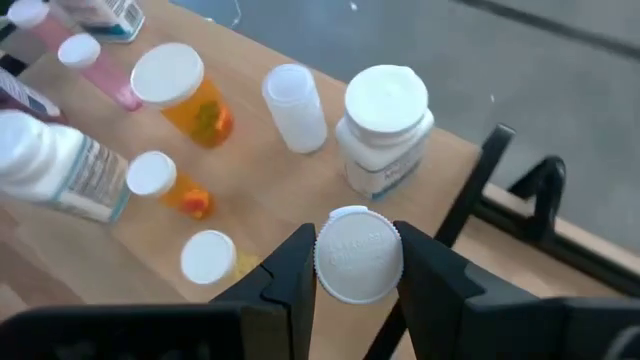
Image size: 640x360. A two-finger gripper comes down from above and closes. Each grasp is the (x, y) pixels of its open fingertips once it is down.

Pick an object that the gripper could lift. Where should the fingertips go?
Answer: [[317, 129], [451, 136]]

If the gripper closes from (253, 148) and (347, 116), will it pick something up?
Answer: No

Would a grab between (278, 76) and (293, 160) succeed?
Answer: Yes

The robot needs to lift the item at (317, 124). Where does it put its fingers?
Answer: [[259, 127], [335, 100]]

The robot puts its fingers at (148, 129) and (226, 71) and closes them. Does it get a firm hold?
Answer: Yes

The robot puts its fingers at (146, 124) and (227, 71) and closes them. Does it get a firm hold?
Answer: Yes

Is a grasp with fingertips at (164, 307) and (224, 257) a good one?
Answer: No

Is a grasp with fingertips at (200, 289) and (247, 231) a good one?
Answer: Yes

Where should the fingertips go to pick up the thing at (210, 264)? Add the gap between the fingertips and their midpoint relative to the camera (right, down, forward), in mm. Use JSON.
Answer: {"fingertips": [[214, 307], [245, 225]], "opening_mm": 48, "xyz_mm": [-54, 48, 185]}

